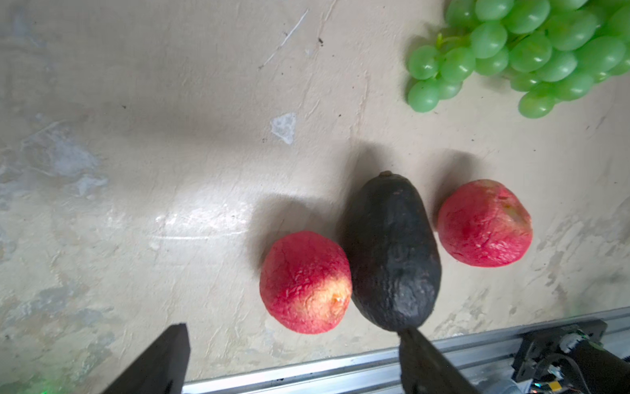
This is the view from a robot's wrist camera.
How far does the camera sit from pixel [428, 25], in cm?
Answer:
17.7 cm
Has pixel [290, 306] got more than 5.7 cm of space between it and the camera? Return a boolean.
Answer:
true
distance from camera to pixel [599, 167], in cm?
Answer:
31.6 cm
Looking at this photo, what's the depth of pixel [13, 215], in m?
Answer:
0.116 m
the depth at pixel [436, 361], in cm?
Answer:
7.8 cm
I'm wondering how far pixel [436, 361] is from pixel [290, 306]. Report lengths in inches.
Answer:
3.1 in
